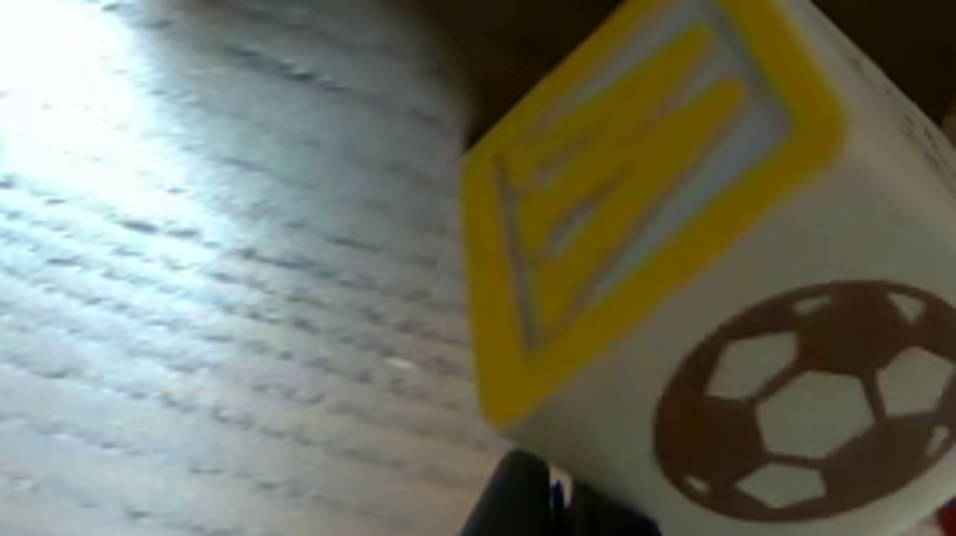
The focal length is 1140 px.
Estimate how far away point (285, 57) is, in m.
0.087
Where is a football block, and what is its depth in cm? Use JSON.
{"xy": [779, 338], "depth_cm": 6.9}
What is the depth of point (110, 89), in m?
0.087
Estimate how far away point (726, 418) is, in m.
0.072
